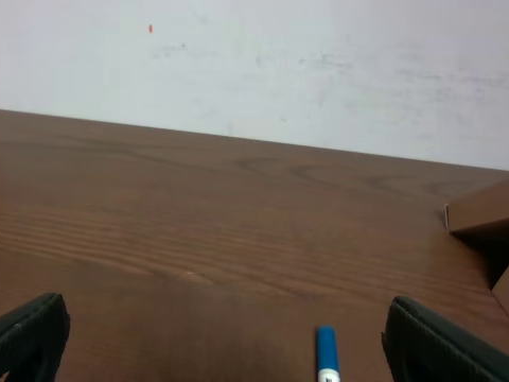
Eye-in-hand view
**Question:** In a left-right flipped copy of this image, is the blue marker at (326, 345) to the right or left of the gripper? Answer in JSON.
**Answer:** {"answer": "left"}

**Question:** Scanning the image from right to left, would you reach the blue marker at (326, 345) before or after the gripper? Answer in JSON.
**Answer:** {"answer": "before"}

